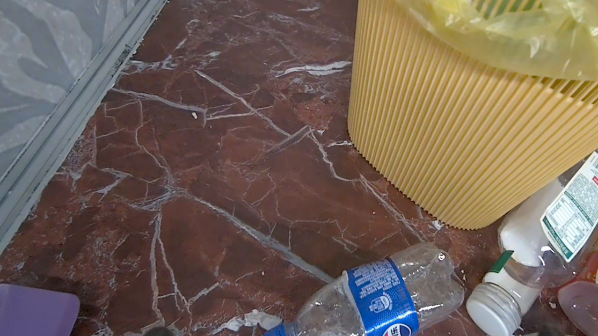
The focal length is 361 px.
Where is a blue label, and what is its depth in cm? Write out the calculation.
Position in the image: (368, 312)
Edges: (359, 315), (411, 298)
Size in the image = √((411 - 359)² + (315 - 298)²) = 55 px
True size ≈ 4.1 cm
Distance from the camera = focal length · true size / size in the image = 361 · 4.1 / 55 = 26.9 cm
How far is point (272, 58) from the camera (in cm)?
45.5
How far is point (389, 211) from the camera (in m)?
0.366
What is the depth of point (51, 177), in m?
0.335
